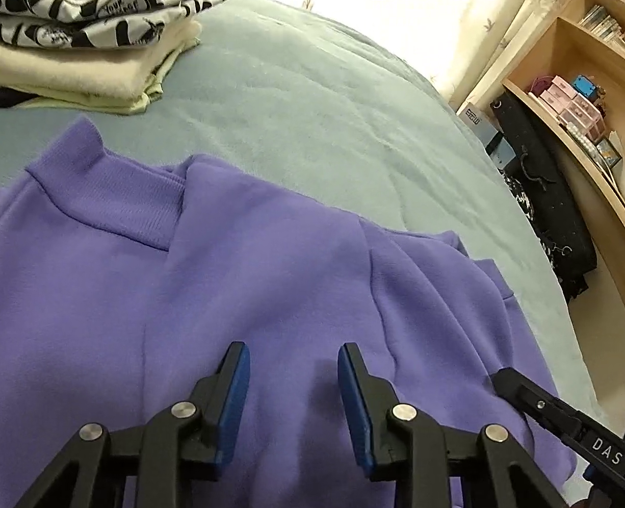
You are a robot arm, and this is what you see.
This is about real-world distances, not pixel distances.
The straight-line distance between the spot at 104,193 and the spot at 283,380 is 142 mm.
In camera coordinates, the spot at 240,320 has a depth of 130 mm.
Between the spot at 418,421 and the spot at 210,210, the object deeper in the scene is the spot at 210,210.
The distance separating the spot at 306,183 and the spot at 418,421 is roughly 243 mm.
